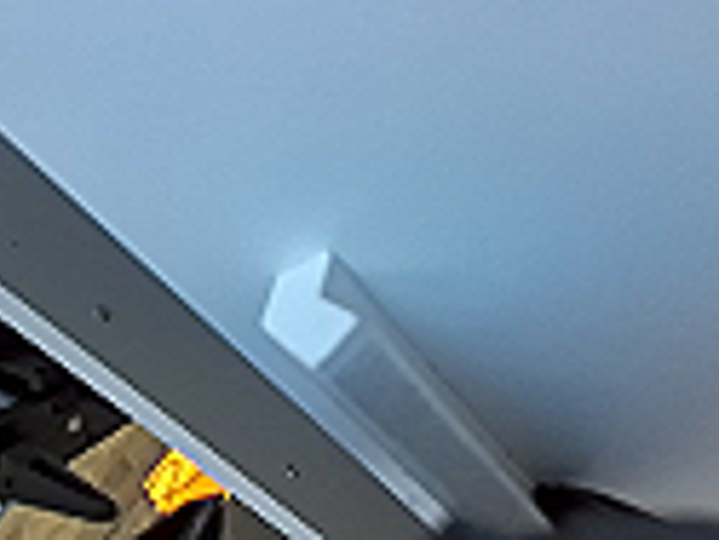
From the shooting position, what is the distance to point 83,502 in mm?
256

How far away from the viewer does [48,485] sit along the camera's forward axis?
25.5 cm

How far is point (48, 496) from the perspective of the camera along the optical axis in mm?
252

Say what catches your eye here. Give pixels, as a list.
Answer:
- handle [405,387]

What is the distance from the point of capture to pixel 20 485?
0.818ft

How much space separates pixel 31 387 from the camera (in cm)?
28.5

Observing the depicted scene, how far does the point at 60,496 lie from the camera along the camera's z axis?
0.254 metres

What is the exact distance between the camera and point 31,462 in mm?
259

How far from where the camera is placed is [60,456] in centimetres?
27.5
